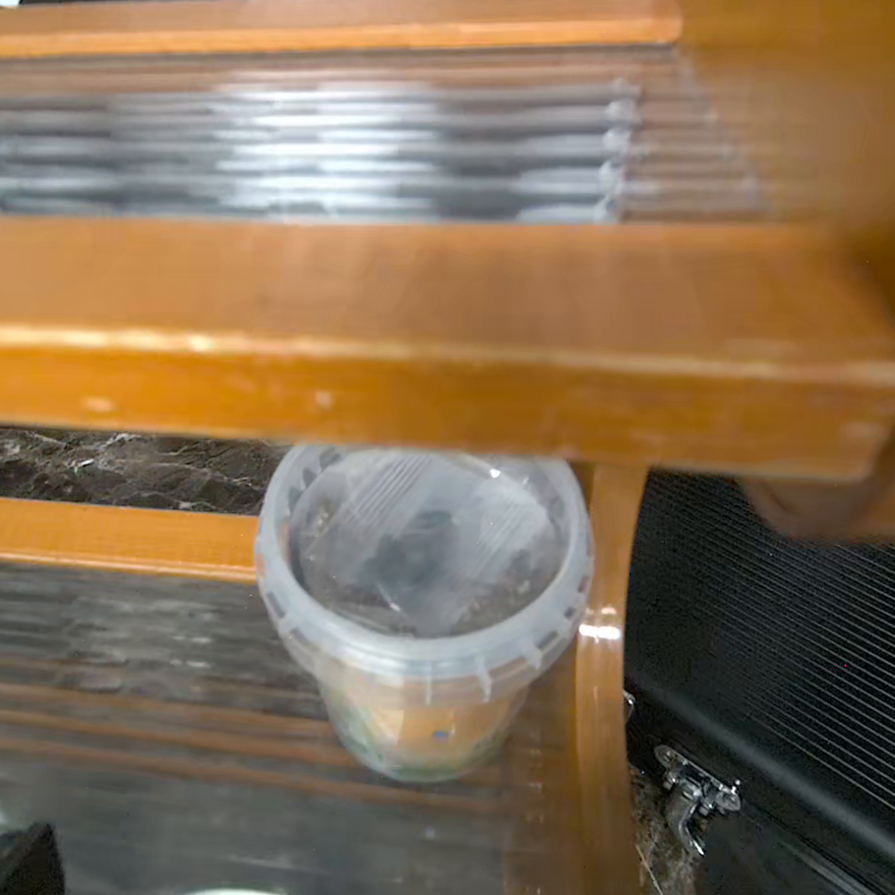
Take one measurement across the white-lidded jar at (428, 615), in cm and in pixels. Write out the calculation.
True span ≈ 5.6 cm
Endpoints: (267, 605), (577, 626)
Span in the image = √((577 - 267)² + (626 - 605)²) = 311 px
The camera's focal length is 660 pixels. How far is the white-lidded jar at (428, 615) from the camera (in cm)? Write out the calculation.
Depth = focal length · true span / span in the image = 660 · 5.6 / 311 = 11.9 cm
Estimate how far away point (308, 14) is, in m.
0.116
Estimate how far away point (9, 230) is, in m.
0.061
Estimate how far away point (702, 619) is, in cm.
29.7
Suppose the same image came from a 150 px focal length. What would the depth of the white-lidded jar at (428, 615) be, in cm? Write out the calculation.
Depth = focal length · true span / span in the image = 150 · 5.6 / 311 = 2.7 cm
